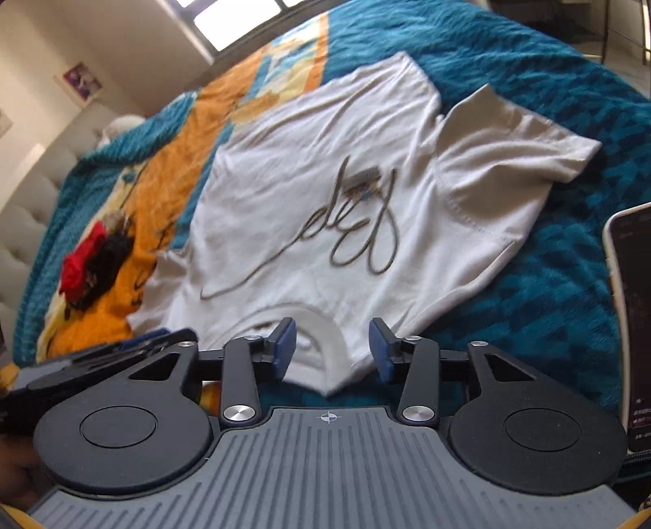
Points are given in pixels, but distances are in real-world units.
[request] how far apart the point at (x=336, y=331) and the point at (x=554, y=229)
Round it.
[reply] 19 centimeters
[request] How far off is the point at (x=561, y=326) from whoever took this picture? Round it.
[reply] 14 centimeters
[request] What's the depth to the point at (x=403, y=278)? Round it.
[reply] 23 centimeters
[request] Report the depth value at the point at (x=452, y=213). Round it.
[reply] 24 centimeters
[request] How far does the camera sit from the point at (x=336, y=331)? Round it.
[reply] 23 centimeters
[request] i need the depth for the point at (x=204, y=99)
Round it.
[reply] 132 centimeters
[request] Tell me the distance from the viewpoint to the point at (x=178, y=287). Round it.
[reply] 41 centimeters
